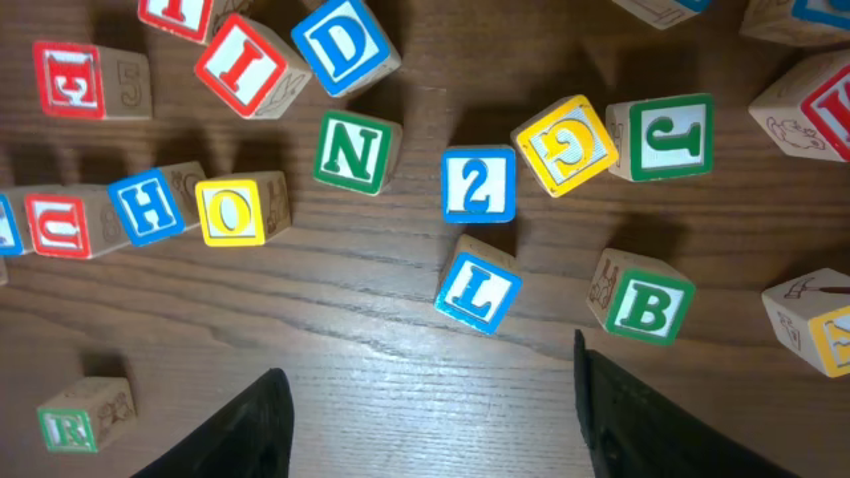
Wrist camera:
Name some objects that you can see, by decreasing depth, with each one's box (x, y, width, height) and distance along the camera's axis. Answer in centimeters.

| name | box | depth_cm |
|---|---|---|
| wooden alphabet block | [37, 377, 100, 76] | 23.5 |
| wooden alphabet block | [25, 185, 105, 74] | 20.1 |
| wooden alphabet block | [109, 162, 97, 85] | 19.4 |
| wooden alphabet block | [195, 171, 96, 76] | 18.9 |
| wooden alphabet block | [434, 235, 88, 100] | 18.6 |
| wooden alphabet block | [33, 41, 120, 79] | 18.3 |
| wooden alphabet block | [587, 248, 109, 97] | 18.1 |
| wooden alphabet block | [313, 110, 89, 85] | 17.7 |
| wooden alphabet block | [762, 268, 88, 109] | 17.7 |
| wooden alphabet block | [442, 146, 75, 77] | 17.5 |
| wooden alphabet block | [195, 15, 117, 105] | 17.3 |
| wooden alphabet block | [513, 96, 106, 102] | 16.7 |
| wooden alphabet block | [292, 0, 109, 97] | 16.7 |
| wooden alphabet block | [606, 94, 109, 88] | 16.3 |
| wooden alphabet block | [749, 50, 101, 111] | 15.5 |

